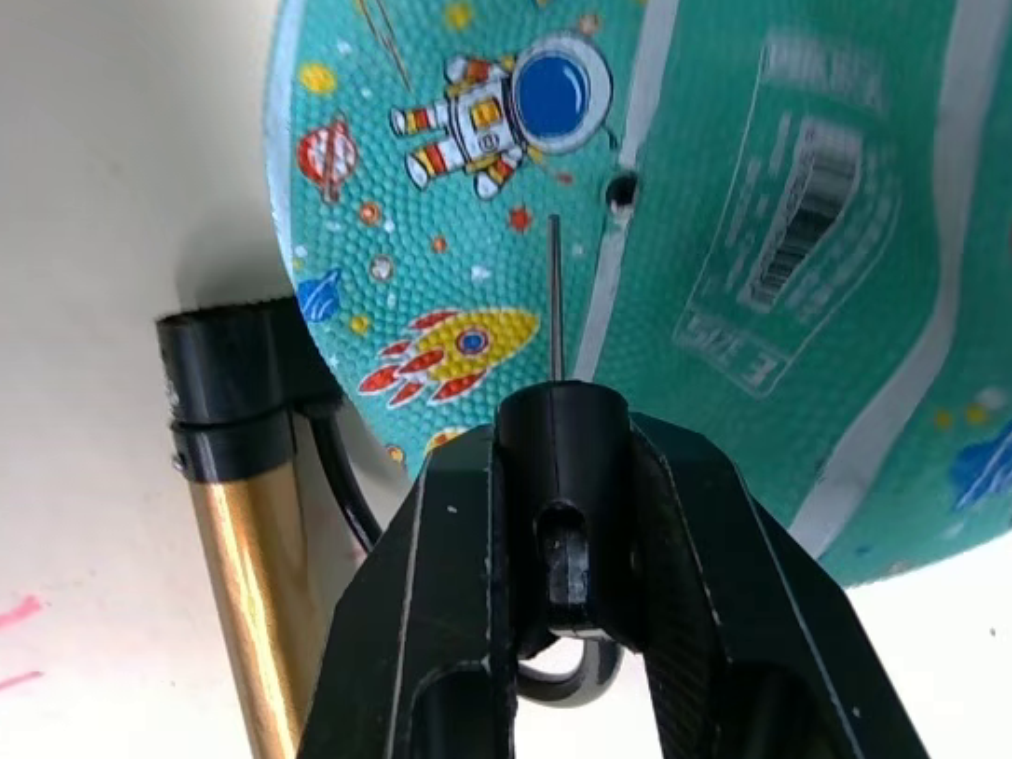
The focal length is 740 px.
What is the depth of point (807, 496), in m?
0.11
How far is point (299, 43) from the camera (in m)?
0.11
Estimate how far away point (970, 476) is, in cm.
10.0
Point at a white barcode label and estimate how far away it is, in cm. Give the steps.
Pixel: (824, 179)
Endpoints: (774, 306), (840, 127)
Apparent size = sqrt((840 - 774)**2 + (306 - 127)**2) = 191 px
Actual size ~ 2.7 cm
Distance = focal length * actual size / apparent size = 740 * 2.7 / 191 = 10.5 cm
